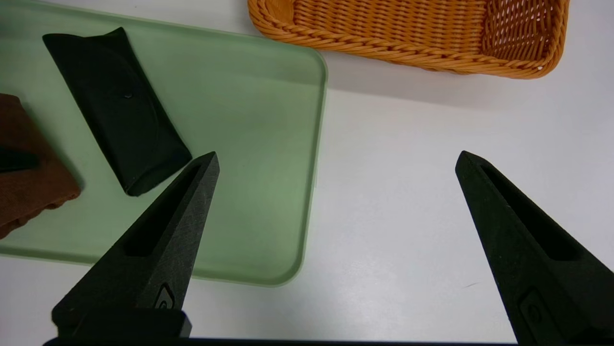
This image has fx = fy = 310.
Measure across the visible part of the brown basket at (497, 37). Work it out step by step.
Physical size ≈ 27.1 cm
Opposite edges: (274, 39), (564, 39)
Apparent size = 564 - 274 = 290 px
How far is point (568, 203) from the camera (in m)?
0.376
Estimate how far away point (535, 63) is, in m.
0.288
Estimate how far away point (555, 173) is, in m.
0.377
